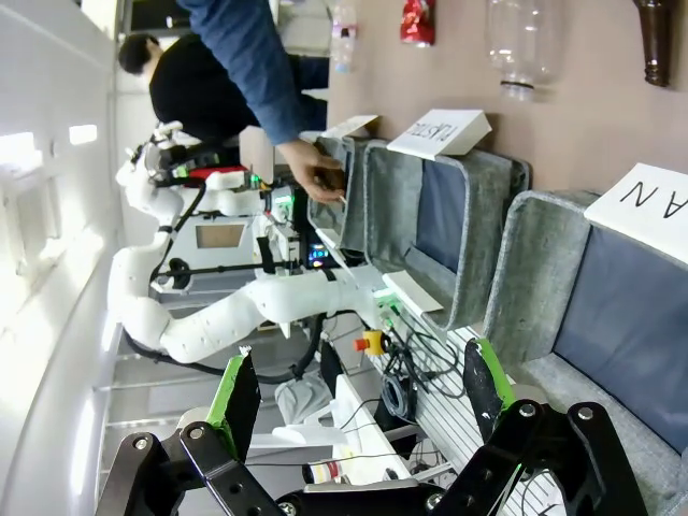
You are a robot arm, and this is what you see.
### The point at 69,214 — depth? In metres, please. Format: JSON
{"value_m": 3.02}

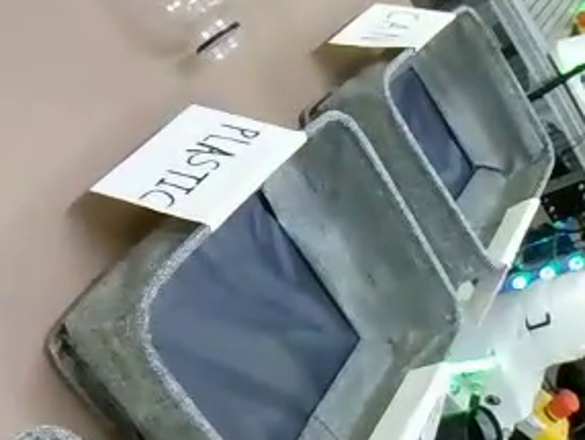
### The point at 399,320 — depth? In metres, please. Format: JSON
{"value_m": 0.66}

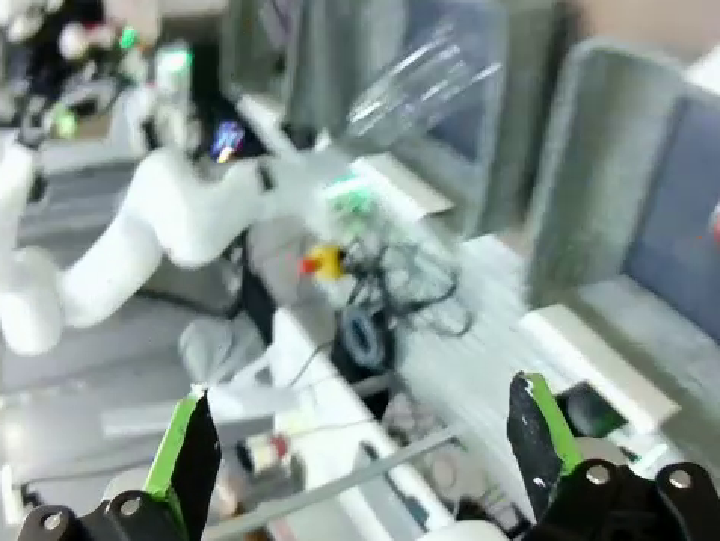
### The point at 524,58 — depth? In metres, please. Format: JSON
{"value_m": 0.39}

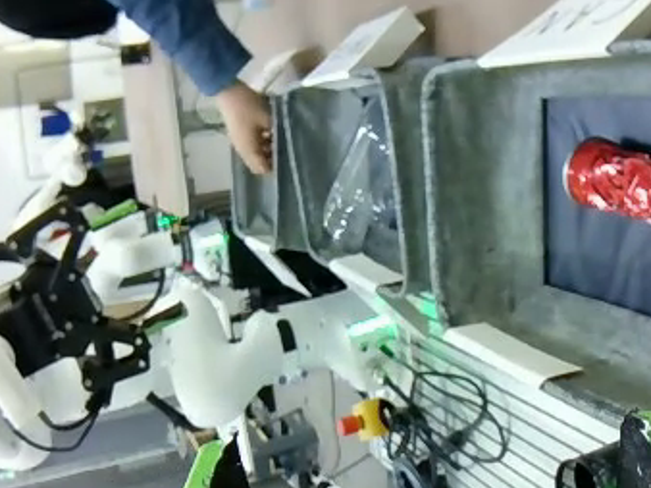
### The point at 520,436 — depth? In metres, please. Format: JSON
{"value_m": 0.93}

